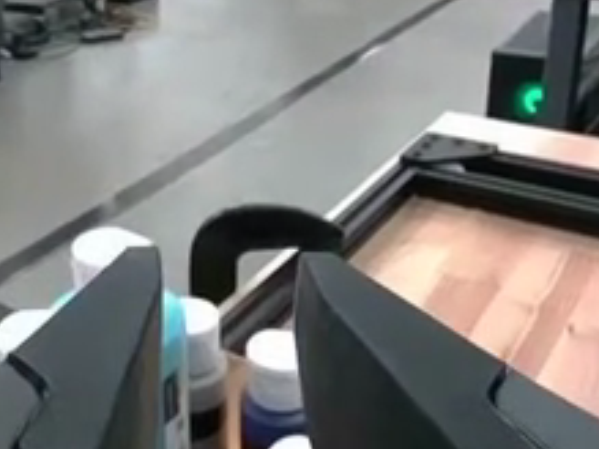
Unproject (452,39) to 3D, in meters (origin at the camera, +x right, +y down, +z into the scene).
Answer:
(0.614, -0.764, 3.741)

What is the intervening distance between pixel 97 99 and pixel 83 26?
847mm

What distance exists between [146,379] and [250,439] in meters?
0.289

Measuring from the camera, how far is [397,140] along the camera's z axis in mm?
2838

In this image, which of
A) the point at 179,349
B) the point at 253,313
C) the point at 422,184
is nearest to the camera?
the point at 179,349

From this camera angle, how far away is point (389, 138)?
112.57 inches

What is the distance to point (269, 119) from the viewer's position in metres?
3.006

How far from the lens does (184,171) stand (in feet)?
8.728

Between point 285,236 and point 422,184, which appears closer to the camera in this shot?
point 285,236

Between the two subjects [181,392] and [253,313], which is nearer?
[181,392]

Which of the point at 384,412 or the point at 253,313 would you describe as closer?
the point at 384,412

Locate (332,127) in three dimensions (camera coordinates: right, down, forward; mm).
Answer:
(97, -319, 2928)

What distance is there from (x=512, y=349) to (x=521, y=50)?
1573mm

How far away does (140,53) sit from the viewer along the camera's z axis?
362.1 centimetres

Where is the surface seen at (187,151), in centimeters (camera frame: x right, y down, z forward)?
(-35.9, -23.0, 278.4)

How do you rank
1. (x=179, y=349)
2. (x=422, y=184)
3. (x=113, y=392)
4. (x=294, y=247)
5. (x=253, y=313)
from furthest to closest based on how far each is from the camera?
(x=422, y=184), (x=294, y=247), (x=253, y=313), (x=179, y=349), (x=113, y=392)

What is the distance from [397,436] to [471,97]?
317.6 cm

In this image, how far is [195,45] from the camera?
3.716 metres

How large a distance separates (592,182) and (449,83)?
8.673 feet

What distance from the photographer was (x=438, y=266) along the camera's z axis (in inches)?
24.14

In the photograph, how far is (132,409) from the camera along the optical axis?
7.8cm

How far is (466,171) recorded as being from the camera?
73.3cm
